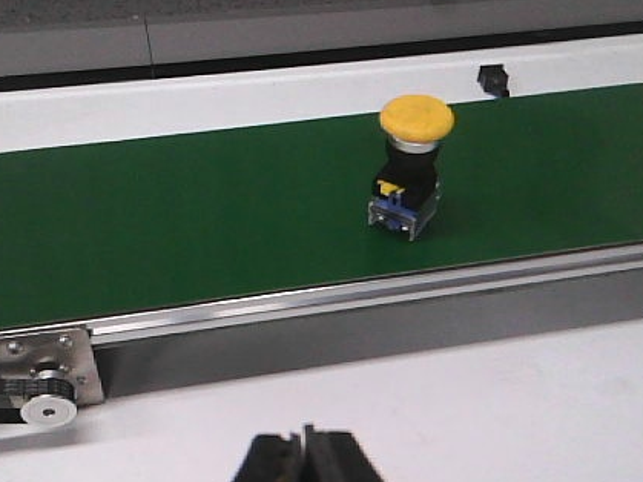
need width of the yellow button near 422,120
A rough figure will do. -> about 4 centimeters
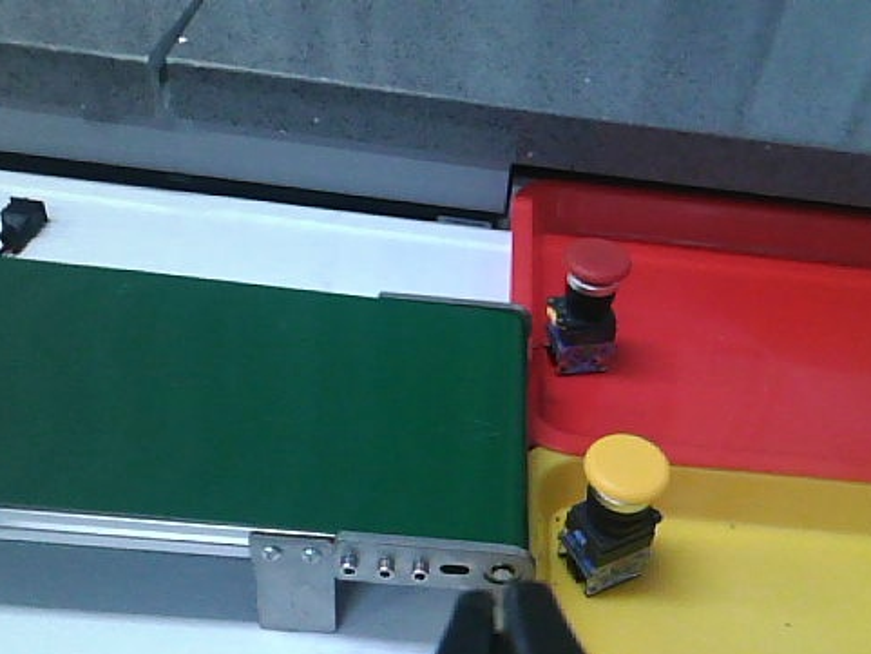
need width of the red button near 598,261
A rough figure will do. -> about 3 centimeters
